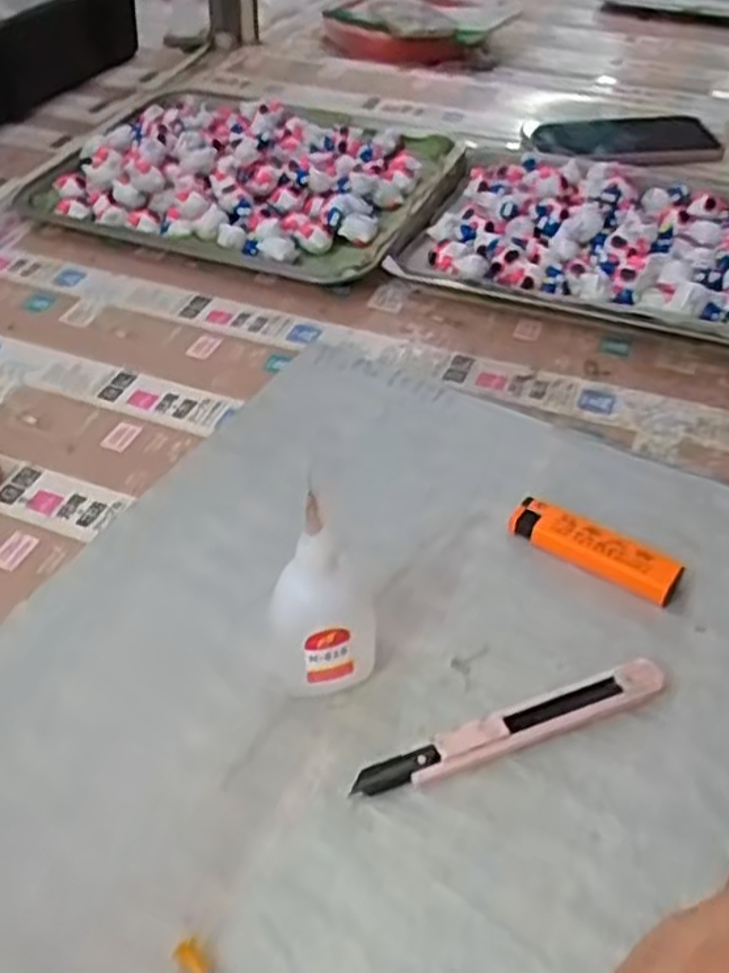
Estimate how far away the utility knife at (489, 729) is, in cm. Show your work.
Opposite edges: (350, 790), (663, 671)
Real size across the line of sight ≈ 13.4 cm
Size in the image = √((663 − 350)² + (790 − 671)²) = 335 px
Focal length ≈ 890 px
Depth = focal length × real size ÷ size in the image = 890 × 13.4 ÷ 335 = 35.6 cm
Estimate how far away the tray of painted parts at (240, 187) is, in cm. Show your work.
Opposite edges: (16, 204), (464, 152)
Real size across the line of sight ≈ 38.0 cm
Size in the image = √((464 − 16)² + (204 − 152)²) = 451 px
Depth = focal length × real size ÷ size in the image = 890 × 38.0 ÷ 451 = 75.0 cm
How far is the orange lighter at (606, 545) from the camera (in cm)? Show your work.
Opposite edges: (513, 510), (676, 589)
Real size across the line of sight ≈ 8.8 cm
Size in the image = √((676 − 513)² + (589 − 510)²) = 181 px
Depth = focal length × real size ÷ size in the image = 890 × 8.8 ÷ 181 = 43.3 cm
